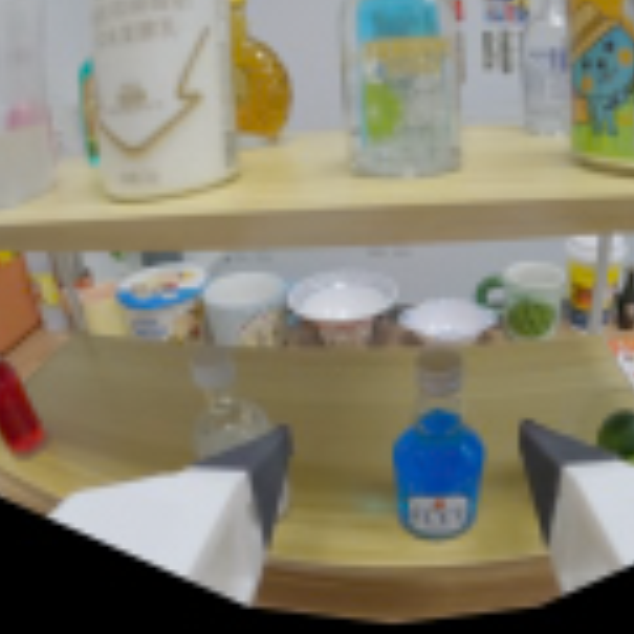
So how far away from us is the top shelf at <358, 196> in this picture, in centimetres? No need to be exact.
12 cm
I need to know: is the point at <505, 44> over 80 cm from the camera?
yes
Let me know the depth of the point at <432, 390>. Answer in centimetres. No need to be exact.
17 cm
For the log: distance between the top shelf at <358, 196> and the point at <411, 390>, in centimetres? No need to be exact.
21 cm
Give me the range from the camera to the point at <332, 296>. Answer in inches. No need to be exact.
25 in
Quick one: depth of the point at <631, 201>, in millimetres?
96 mm
